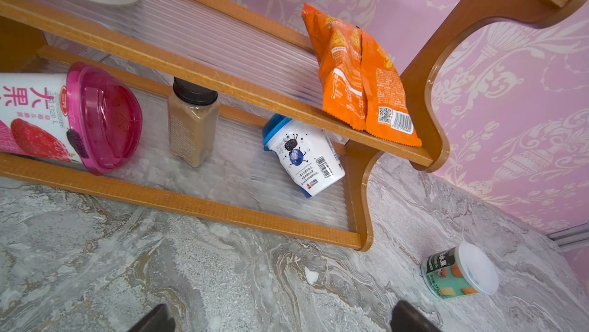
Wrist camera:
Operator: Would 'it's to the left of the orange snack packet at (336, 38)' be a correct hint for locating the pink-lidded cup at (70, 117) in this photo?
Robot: yes
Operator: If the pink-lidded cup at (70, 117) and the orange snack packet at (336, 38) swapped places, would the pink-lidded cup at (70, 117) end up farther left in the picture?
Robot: no
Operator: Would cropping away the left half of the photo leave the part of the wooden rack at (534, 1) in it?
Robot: yes
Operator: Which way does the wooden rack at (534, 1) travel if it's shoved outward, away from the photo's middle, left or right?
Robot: right
